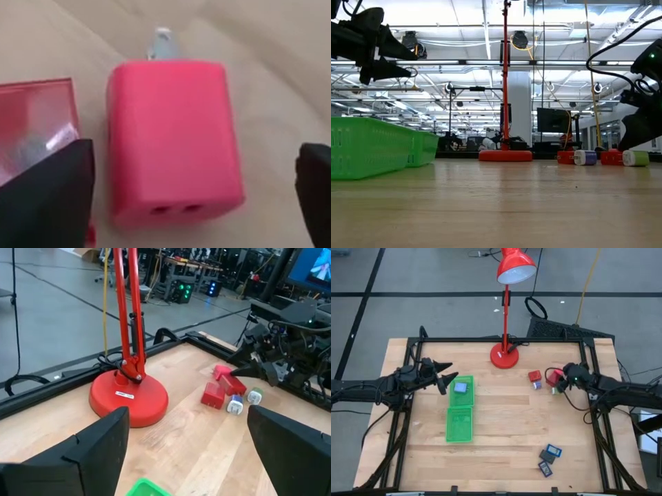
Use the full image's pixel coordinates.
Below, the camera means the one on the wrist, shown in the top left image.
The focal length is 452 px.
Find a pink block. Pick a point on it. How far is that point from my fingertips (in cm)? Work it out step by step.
Where the fingertips would meet: pixel (192, 157), depth ≈ 10.9 cm
Pink block: pixel (169, 147), depth ≈ 11.0 cm
Forward = object depth − fingertip depth = 11.0 − 10.9 = 0.1 cm
Right of the fingertips ≈ -0.6 cm
Down from the fingertips ≈ -0.2 cm
Total distance = √(forward² + right² + down²) = √(0.1² + (-0.6)² + (-0.2)²) = 0.6 cm
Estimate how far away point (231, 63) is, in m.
0.156
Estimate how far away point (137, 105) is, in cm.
11.4
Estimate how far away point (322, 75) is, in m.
0.159
